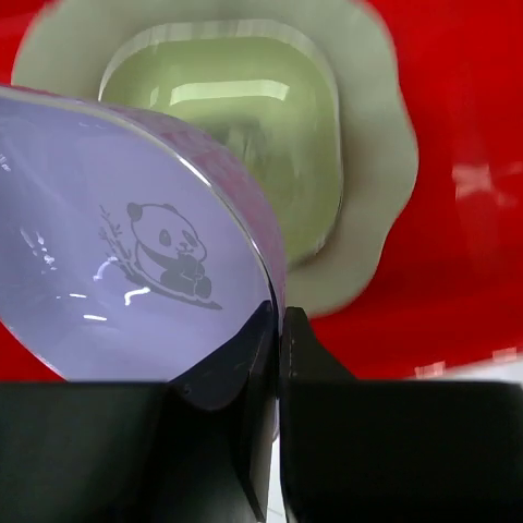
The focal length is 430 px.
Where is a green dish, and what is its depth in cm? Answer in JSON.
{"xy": [251, 82], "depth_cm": 27.0}
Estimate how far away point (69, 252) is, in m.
0.163
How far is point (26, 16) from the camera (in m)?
0.279
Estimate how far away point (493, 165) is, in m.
0.309
